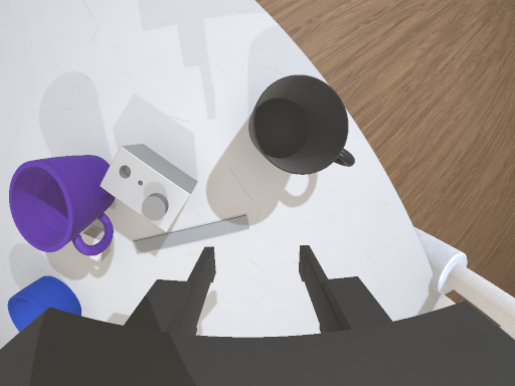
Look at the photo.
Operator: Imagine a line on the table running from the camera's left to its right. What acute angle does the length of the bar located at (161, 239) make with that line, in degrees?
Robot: 12°
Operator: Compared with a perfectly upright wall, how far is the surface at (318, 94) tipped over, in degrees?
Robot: 4°
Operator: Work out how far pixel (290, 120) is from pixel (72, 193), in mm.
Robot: 223 millimetres
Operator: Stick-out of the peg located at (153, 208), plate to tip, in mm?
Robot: 12 millimetres
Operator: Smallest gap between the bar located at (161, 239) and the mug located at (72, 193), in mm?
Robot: 36 millimetres
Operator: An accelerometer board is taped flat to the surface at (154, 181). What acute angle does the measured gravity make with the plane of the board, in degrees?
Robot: 90°
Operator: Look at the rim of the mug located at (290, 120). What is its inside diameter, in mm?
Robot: 77 millimetres
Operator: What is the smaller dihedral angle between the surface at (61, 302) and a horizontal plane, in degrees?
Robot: 83°
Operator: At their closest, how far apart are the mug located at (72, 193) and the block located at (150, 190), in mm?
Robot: 9 millimetres
